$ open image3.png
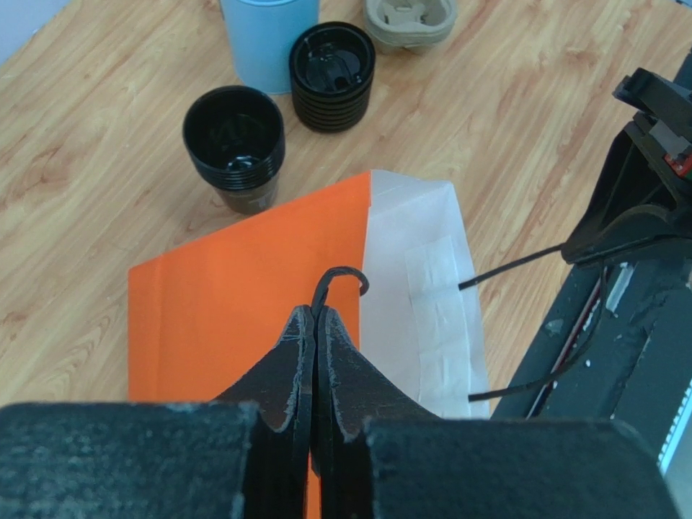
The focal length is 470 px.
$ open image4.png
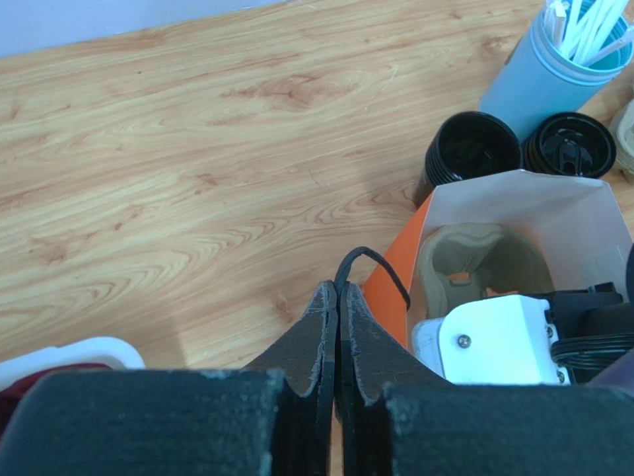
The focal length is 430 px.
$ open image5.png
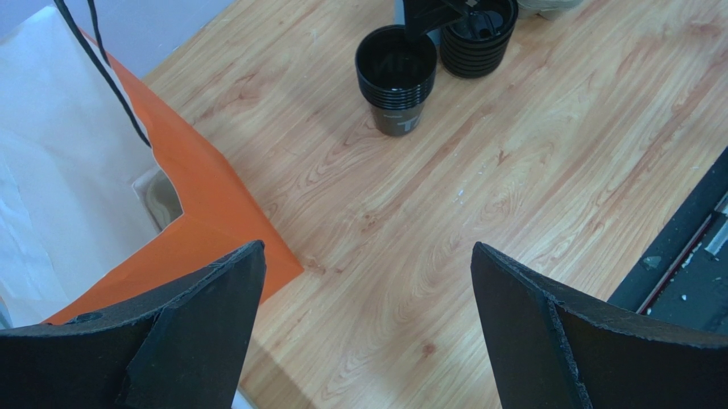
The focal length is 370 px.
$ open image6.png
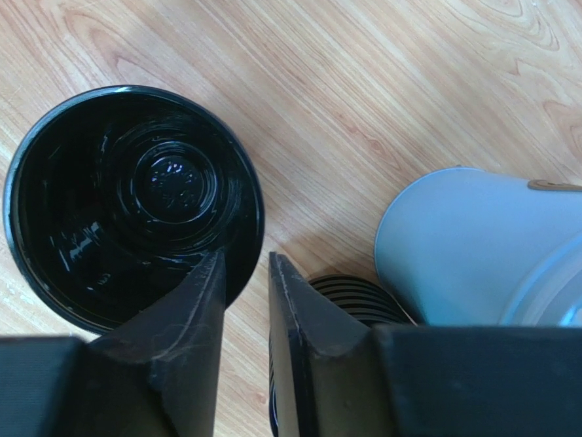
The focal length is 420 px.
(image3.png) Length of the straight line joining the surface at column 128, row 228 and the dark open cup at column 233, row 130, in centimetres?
Straight line: 16.4 centimetres.
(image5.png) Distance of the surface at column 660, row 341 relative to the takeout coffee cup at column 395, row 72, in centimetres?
The distance is about 46.0 centimetres.
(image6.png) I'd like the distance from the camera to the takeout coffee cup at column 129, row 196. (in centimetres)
Depth: 19.2 centimetres.
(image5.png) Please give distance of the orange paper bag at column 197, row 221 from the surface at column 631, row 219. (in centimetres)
I get 48.9 centimetres.
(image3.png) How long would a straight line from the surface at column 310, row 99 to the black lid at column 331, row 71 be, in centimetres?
Looks like 3.9 centimetres.
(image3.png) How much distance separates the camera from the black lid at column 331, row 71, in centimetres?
Approximately 49.4 centimetres.
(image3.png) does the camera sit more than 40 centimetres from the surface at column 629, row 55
yes
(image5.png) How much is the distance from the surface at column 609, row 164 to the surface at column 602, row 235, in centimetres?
It's about 9.8 centimetres.
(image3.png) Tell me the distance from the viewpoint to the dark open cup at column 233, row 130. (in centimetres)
I'd estimate 47.0 centimetres.
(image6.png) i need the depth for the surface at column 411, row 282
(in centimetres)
I'd estimate 23.3 centimetres.
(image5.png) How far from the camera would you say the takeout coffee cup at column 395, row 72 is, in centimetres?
Around 47.2 centimetres.
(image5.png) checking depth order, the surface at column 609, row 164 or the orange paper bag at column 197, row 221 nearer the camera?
I'd say the orange paper bag at column 197, row 221.
